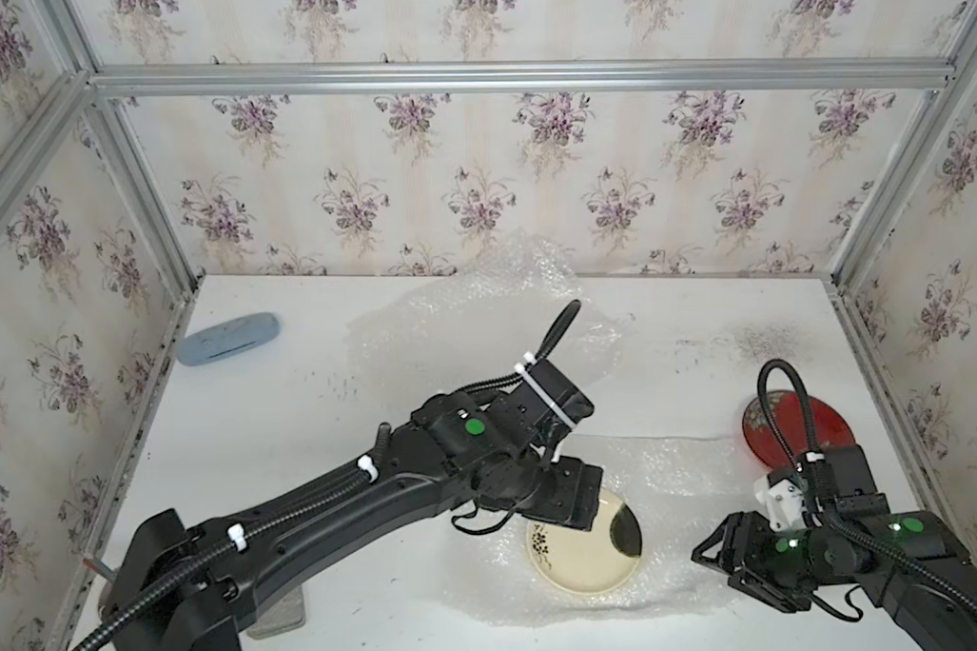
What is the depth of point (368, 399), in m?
1.057
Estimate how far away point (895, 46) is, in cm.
96.0
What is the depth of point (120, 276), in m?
1.067
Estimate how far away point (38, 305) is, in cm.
88.2
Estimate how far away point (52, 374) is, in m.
0.909
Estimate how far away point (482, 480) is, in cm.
54.1
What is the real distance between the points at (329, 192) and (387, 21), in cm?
30.2
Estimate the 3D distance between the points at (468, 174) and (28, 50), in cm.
59.7
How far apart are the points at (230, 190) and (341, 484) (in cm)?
79.4
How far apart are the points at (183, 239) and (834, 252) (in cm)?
113.6
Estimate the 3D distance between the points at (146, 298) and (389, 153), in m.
0.466
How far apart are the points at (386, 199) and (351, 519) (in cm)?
76.4
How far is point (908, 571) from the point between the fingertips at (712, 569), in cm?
28.7
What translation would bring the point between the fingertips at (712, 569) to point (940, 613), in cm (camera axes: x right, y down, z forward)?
7.9, -6.2, -29.2
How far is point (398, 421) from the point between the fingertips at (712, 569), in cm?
47.7
